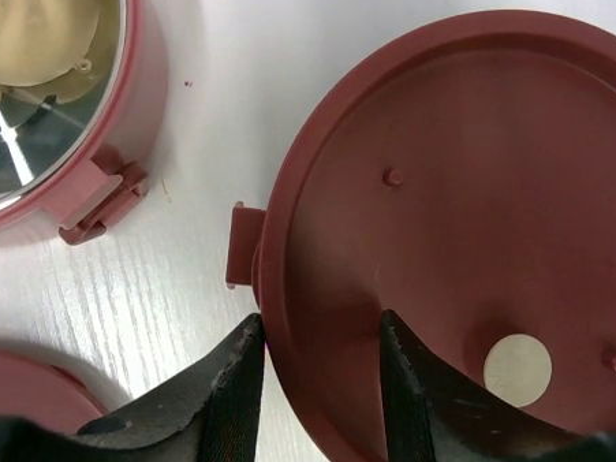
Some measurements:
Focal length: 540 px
What depth does the camera see the surface at (297, 56) at in cm? -> 23.4 cm
Along the viewing direction, how far away is the surface at (101, 334) in cm? -> 22.3 cm
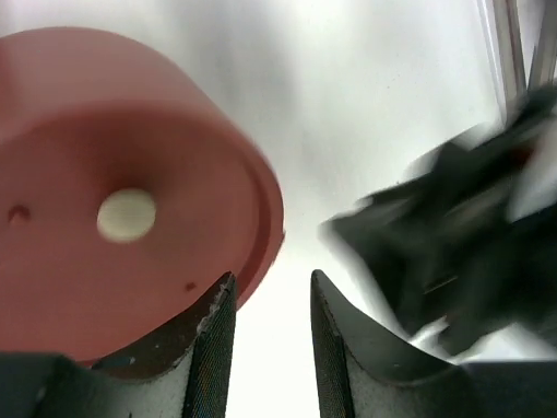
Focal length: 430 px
What depth does the camera see the surface at (364, 142) at in cm? -> 33.3 cm
Along the viewing direction, how far away is the surface at (186, 339) in cm? -> 8.6 cm
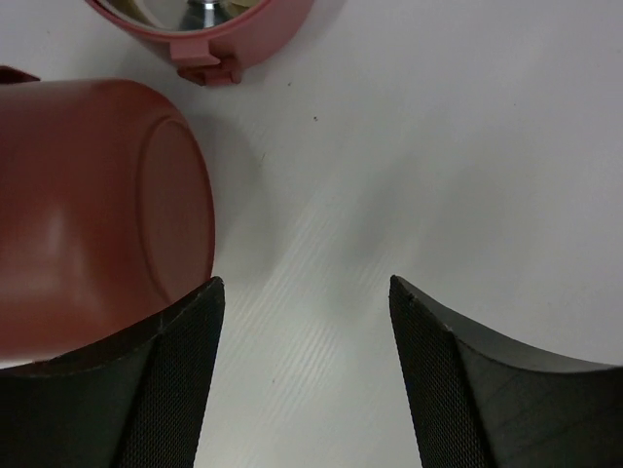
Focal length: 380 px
What depth does the camera see the surface at (261, 93) at in cm? -> 26.5 cm
Along the viewing direction, how far away is the surface at (319, 132) in cm? -> 26.6 cm
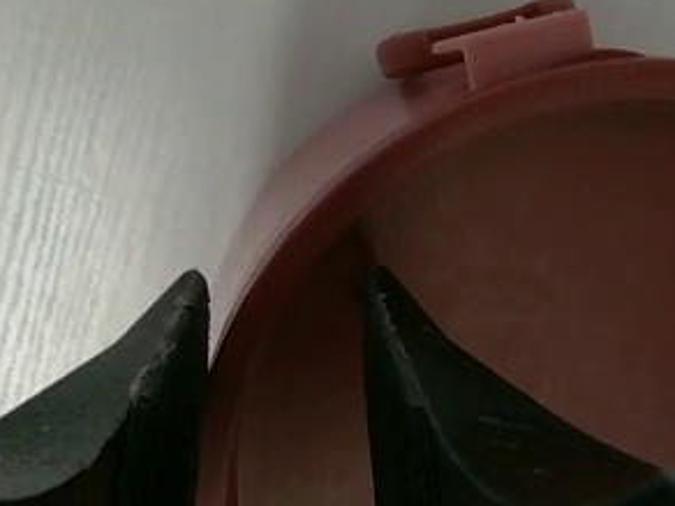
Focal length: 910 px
What depth does the camera see the surface at (616, 442) at in cm? -> 15.9 cm
Along the viewing direction, how far away is the surface at (283, 109) in cm? -> 19.7 cm
